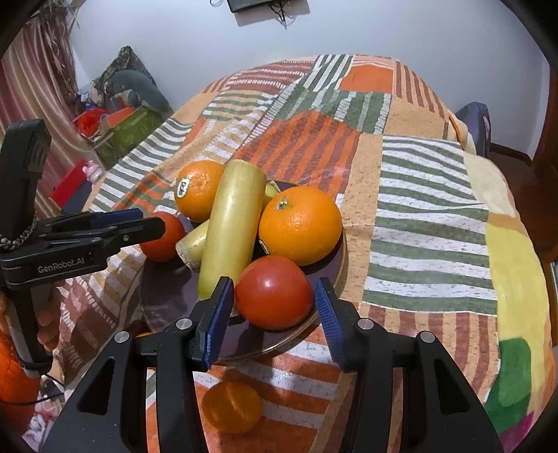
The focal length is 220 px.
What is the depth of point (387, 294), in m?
0.141
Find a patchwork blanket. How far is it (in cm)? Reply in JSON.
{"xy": [442, 257], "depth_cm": 14.1}
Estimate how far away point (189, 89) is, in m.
1.177
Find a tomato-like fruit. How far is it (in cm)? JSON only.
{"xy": [161, 250], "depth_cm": 17.9}
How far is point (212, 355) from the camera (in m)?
0.068
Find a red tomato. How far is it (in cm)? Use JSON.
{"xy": [274, 294], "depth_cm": 10.8}
